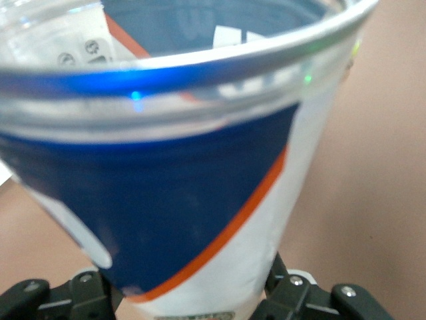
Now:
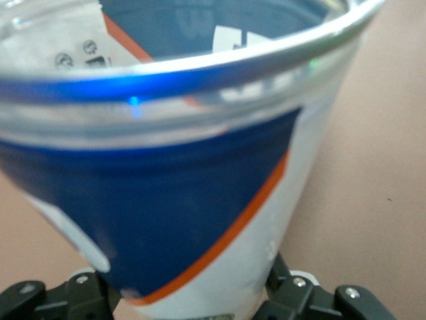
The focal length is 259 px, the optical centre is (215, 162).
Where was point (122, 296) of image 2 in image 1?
on the gripper
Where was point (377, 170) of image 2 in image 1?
[363, 212]
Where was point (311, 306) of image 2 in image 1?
on the gripper
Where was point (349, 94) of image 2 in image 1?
[346, 138]
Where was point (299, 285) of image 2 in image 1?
on the gripper
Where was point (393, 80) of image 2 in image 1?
[384, 122]
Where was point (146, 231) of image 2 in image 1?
on the gripper
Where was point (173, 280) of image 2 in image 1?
moved
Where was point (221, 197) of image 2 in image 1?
moved
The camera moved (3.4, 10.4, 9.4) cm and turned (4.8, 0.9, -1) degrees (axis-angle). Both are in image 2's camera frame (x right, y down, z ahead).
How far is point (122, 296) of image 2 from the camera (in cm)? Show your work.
Match in image 1: it moves with the camera, so can't triangulate
Depth ≈ 11.0 cm
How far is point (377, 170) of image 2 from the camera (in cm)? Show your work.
Match in image 1: (363, 212)
Lens distortion: small
With the camera's turn undone = (363, 212) rotated by (-4.8, -0.9, 1) degrees = (359, 237)
Parallax in y = 237 - 170 = 67 px
Pixels from centre = 237 - 162 = 75 px
Depth = (focal length * move down - pixels from centre * move ahead) / parallax = (259 * 10.4 - 75 * 9.4) / 67 = (2693.6 - 705) / 67 = 1988.6 / 67 = 29.7 cm
